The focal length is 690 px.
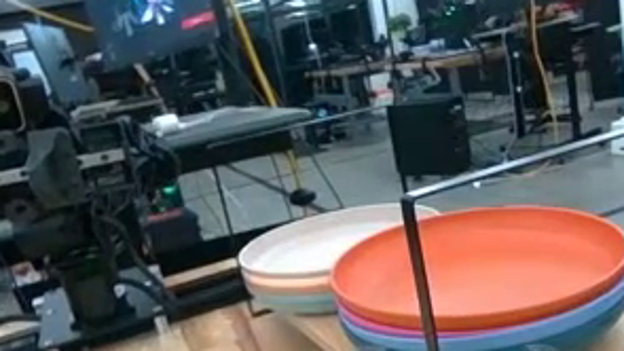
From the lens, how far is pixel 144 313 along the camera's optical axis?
28.75 inches

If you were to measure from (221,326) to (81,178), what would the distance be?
0.710 feet

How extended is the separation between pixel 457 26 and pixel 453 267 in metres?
4.541

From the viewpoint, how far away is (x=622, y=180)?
345.9 centimetres

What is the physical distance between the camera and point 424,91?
4.968 meters

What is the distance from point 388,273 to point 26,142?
0.319m

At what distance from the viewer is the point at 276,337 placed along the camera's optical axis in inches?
25.45

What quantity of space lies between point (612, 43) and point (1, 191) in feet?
15.368

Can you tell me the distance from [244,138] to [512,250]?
0.798 m

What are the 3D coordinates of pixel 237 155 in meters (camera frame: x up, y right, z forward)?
(0.033, -0.127, 1.268)

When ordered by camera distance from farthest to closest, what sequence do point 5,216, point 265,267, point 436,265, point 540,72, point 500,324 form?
point 540,72
point 265,267
point 5,216
point 436,265
point 500,324

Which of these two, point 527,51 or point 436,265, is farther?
point 527,51

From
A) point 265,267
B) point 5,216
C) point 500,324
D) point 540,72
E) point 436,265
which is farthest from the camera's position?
point 540,72

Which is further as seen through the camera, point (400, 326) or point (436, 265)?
point (436, 265)

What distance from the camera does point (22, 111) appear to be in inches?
23.34

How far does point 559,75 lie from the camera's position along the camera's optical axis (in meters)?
4.574

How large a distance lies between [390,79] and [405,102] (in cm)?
92.3

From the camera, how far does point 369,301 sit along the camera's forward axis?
1.459 ft

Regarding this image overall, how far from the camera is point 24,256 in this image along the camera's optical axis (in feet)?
2.312

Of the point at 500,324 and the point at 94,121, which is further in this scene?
the point at 94,121

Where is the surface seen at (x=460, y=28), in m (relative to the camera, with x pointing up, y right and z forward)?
(1.012, 1.040, 4.799)

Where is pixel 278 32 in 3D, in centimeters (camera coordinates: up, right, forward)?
(101.5, -22.0, 516.1)

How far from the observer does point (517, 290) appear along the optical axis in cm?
43.8
